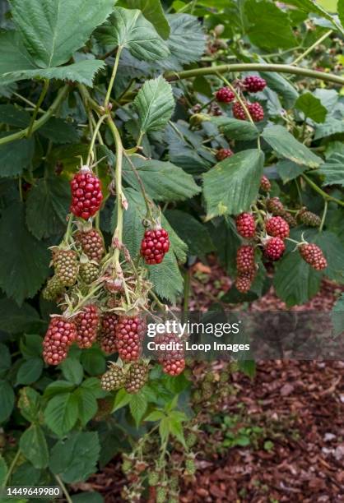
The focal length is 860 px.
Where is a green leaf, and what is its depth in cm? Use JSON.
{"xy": [160, 179], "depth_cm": 49.0}
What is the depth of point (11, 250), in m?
0.591
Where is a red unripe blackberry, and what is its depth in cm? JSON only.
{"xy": [86, 193], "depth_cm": 41.6}
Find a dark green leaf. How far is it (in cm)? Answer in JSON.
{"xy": [233, 183], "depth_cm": 53.5}
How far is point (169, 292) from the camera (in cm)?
46.8
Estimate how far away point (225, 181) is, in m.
0.536
